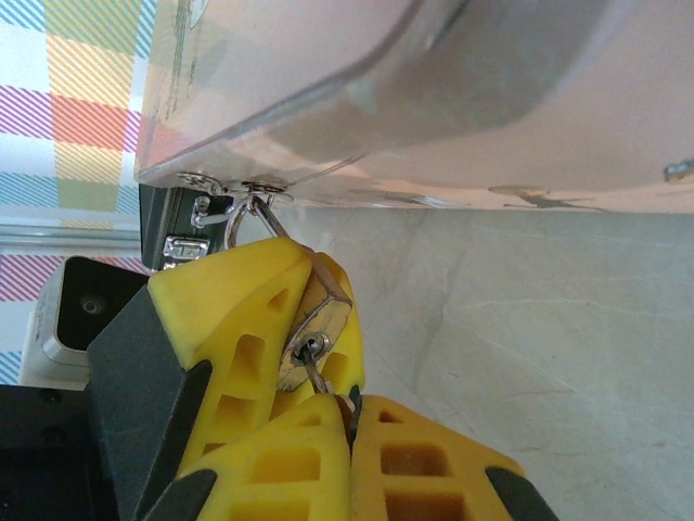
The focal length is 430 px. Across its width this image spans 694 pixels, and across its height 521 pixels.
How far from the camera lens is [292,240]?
11.1 cm

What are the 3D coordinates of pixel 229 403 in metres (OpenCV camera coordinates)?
(-0.026, 0.032, 0.096)

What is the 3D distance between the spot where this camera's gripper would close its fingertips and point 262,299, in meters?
0.033

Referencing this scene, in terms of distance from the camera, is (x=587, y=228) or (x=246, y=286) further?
(x=587, y=228)

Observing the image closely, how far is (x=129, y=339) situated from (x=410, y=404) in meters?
0.123

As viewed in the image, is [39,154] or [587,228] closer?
[587,228]

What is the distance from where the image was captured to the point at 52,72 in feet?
1.634

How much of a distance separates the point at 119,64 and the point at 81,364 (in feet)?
1.583

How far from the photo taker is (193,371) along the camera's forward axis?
0.279 ft

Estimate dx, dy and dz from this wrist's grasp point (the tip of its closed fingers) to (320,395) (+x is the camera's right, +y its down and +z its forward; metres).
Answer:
(-0.006, -0.007, -0.003)

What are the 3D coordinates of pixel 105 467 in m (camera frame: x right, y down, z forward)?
(-0.053, 0.046, 0.095)

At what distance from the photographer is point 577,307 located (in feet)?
0.401

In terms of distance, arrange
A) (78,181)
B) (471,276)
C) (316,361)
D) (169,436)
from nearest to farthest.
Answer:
(169,436), (316,361), (471,276), (78,181)

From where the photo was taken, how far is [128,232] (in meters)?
0.838

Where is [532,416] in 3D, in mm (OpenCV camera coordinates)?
(60, 49, 134)

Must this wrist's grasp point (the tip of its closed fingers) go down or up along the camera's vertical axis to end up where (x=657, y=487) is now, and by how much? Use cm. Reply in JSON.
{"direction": "down", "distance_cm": 2.1}

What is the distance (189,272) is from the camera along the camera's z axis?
10.3 cm

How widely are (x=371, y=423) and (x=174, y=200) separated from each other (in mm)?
333

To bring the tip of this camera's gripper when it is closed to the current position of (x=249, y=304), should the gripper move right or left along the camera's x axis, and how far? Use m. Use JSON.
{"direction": "left", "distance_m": 0.022}

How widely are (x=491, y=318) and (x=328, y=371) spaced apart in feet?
0.212

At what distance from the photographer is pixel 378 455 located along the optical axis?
0.068 meters

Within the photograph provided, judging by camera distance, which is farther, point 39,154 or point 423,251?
point 39,154

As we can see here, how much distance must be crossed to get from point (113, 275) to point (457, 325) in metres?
0.138

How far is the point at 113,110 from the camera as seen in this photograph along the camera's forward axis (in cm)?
56.6

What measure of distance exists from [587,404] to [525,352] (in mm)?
23

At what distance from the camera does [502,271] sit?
0.145 metres

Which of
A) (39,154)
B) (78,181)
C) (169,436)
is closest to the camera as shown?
(169,436)
